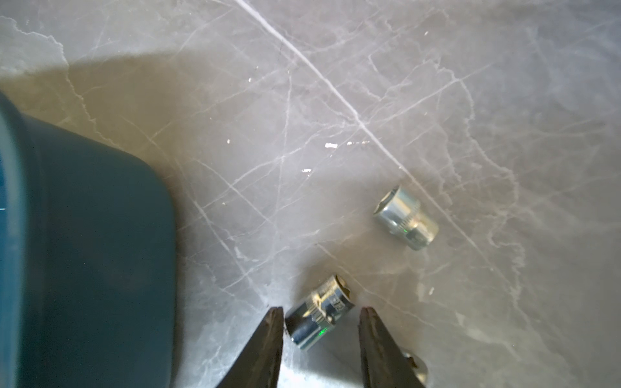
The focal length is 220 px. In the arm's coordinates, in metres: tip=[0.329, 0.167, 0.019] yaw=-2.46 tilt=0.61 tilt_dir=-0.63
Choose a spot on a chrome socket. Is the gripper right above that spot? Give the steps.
Chrome socket: at (399, 212)
Spot straight below the gripper: (314, 319)
Error right in the image ≈ 0.035 m
Error up in the image ≈ 0.043 m
Image right, in the arm's axes = (cos(yaw), sin(yaw)) = (cos(-2.46), sin(-2.46)) = (-0.777, -0.630)
Image up, in the arm's axes = (-sin(yaw), cos(yaw)) = (0.630, -0.777)
Move = error right * image right + error up * image up = 0.035 * (-0.777, -0.630) + 0.043 * (0.630, -0.777) = (0.000, -0.055) m
Target = tip + move = (0.329, 0.167) + (0.000, -0.055) = (0.329, 0.112) m
Length of the move = sqrt(0.000^2 + (-0.055)^2) = 0.055 m
Lined up (within 0.02 m)? 0.055 >= 0.02, so no
